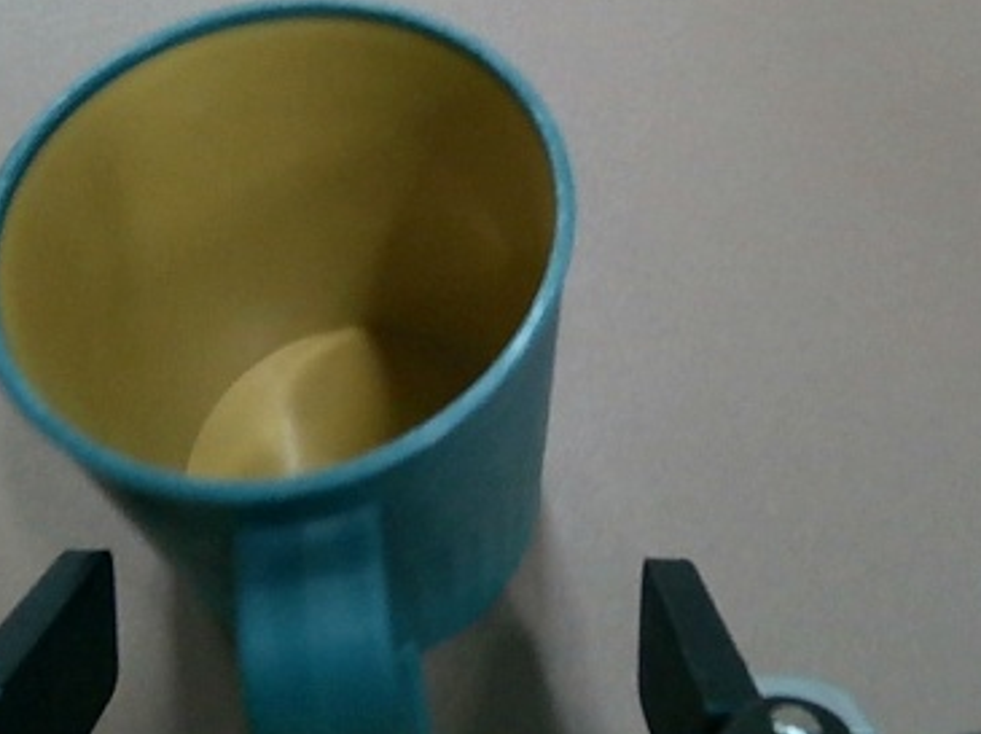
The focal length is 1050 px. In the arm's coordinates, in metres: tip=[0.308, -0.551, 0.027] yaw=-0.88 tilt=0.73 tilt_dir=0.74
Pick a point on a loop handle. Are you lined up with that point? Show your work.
Loop handle: pixel (331, 684)
Where the gripper would land if it went straight down: (378, 626)
Error right in the picture ~ 0.000 m
Error up in the picture ~ -0.020 m
Picture right, in the arm's axes = (cos(yaw), sin(yaw)) = (cos(-0.88), sin(-0.88)) = (0.637, -0.771)
Picture up, in the arm's axes = (-sin(yaw), cos(yaw)) = (0.771, 0.637)
Move = error right * picture right + error up * picture up = 0.000 * (0.637, -0.771) + (-0.020) * (0.771, 0.637) = (-0.015, -0.013) m
Target = tip + move = (0.308, -0.551) + (-0.015, -0.013) = (0.293, -0.564) m
Length of the move = sqrt((-0.015)**2 + (-0.013)**2) = 0.01985 m
Lined up (within 0.02 m)? 0.01985 < 0.02, so yes
